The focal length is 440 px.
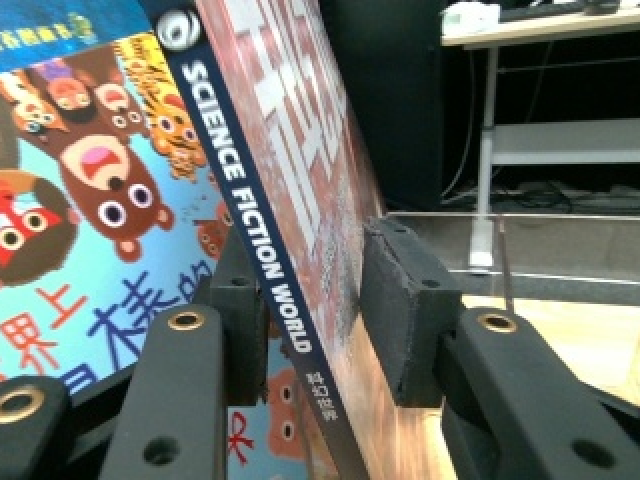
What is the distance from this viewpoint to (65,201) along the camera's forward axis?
0.158 meters

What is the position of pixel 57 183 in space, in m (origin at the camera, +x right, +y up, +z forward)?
(-0.101, 0.022, 0.158)

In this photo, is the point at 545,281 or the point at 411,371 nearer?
the point at 411,371

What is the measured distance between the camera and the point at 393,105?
1565mm

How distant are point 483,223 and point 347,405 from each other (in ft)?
0.681

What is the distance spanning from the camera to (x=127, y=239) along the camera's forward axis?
0.177m

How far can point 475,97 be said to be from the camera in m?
1.625

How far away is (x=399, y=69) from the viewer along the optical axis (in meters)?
1.471

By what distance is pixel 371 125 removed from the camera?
170.5 centimetres

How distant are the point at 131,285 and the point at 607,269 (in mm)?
247

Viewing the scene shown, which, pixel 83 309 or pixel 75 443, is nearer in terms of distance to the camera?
pixel 75 443

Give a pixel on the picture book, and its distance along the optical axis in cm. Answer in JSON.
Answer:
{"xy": [9, 231], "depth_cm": 13.9}

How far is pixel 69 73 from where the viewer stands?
0.580 ft

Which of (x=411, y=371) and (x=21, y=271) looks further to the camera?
(x=21, y=271)

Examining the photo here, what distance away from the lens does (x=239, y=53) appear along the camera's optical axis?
6.5 centimetres

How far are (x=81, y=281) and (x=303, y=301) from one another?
121 millimetres

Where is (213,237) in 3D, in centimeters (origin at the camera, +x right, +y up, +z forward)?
(-5.5, 0.2, 22.0)

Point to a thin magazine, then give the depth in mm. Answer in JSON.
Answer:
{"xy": [243, 151], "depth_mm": 61}

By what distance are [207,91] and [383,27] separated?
5.145 ft
